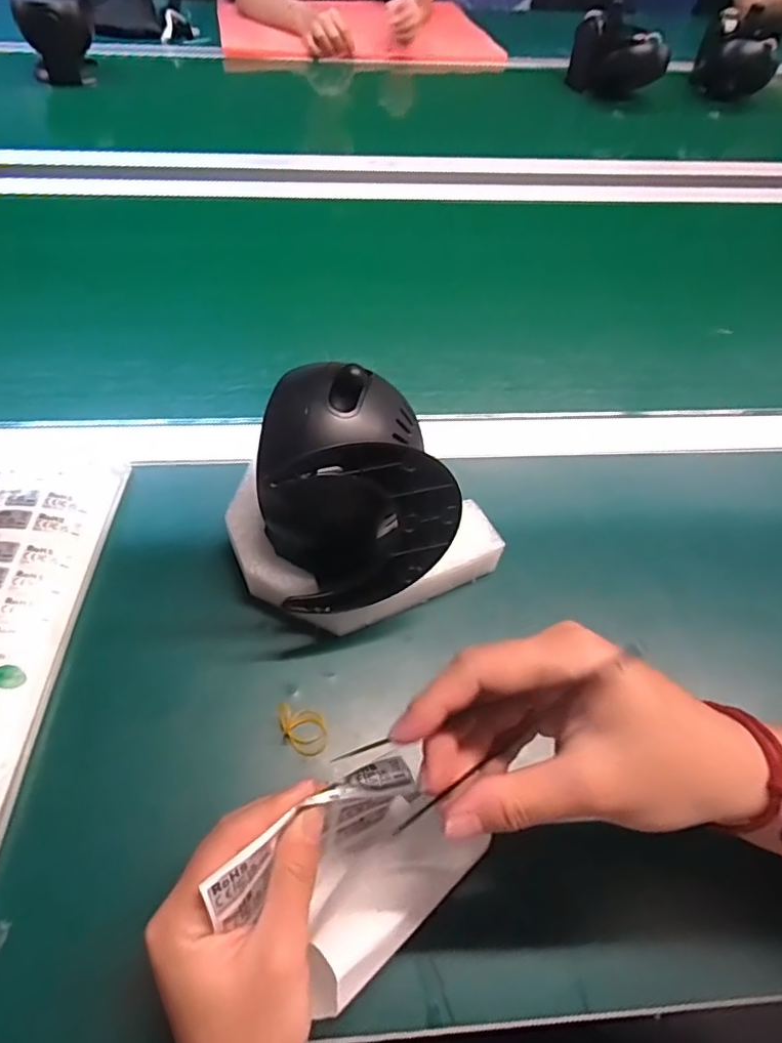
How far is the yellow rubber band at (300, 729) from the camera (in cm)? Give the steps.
Endpoints: (305, 709), (305, 756)
Real size ~ 2.8 cm
Apparent size = 756 - 709 = 47 px
Focal length ~ 580 px
Distance from the camera = focal length * real size / apparent size = 580 * 2.8 / 47 = 34.6 cm
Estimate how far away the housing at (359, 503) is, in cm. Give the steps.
Endpoints: (341, 362), (341, 613)
Real size ~ 14.6 cm
Apparent size = 613 - 362 = 251 px
Distance from the camera = focal length * real size / apparent size = 580 * 14.6 / 251 = 33.7 cm
